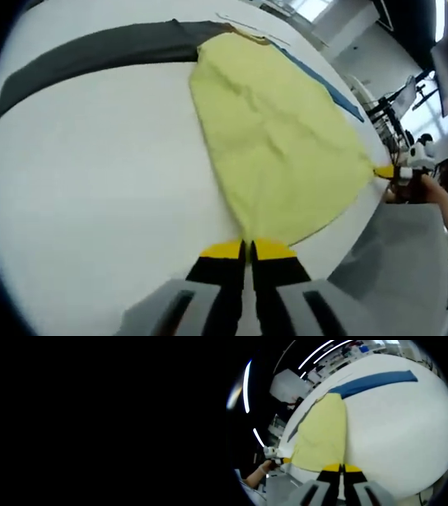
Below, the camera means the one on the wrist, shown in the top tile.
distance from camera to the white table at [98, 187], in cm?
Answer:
10.1 cm
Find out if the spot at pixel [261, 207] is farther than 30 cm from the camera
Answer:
no
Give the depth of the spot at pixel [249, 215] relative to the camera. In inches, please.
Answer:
5.4 in
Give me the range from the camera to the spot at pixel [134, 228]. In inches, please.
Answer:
4.0 in
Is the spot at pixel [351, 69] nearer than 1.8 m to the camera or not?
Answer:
no
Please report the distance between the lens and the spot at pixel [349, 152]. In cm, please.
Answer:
27.5 cm
